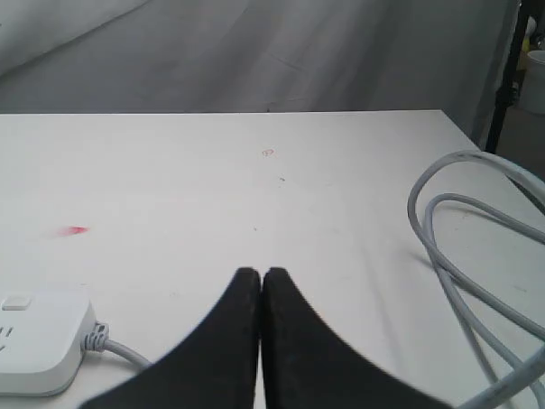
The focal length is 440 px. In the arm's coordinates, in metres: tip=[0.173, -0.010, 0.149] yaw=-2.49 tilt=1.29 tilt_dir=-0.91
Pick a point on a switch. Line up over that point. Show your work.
Switch: at (16, 302)
Going straight down, the gripper lands: below the picture
Offset right in the picture ≈ -0.168 m
Offset up in the picture ≈ 0.136 m
Picture right, in the arm's axes = (cos(yaw), sin(yaw)) = (cos(-2.49), sin(-2.49)) = (-0.795, -0.606)
Picture up, in the arm's axes = (-sin(yaw), cos(yaw)) = (0.606, -0.795)
Move = offset right × picture right + offset up × picture up = -0.168 × (-0.795, -0.606) + 0.136 × (0.606, -0.795) = (0.216, -0.006) m
New position = tip + move = (0.173, -0.010) + (0.216, -0.006) = (0.389, -0.016) m
Length of the move = √(0.216² + (-0.006)²) = 0.216 m
Already lined up (within 0.02 m)? 0.216 ≥ 0.02, so no
